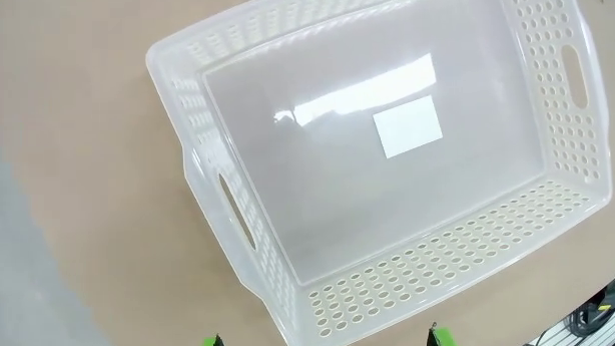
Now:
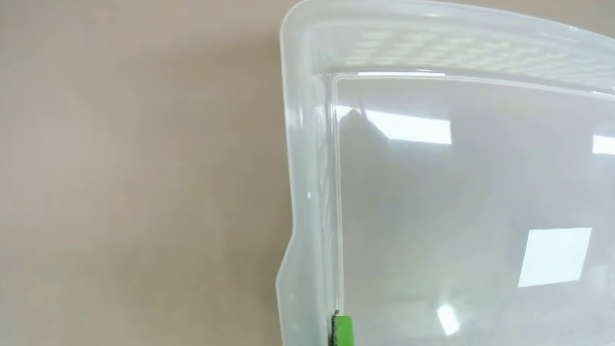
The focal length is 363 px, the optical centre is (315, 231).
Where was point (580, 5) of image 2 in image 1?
out of view
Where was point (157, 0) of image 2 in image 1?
out of view
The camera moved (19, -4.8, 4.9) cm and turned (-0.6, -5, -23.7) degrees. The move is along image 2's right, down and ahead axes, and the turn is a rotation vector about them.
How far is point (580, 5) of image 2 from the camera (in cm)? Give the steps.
In image 1: out of view, so can't triangulate
Depth ≈ 13.5 cm
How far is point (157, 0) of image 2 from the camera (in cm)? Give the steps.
In image 1: out of view, so can't triangulate
Depth ≈ 15.8 cm
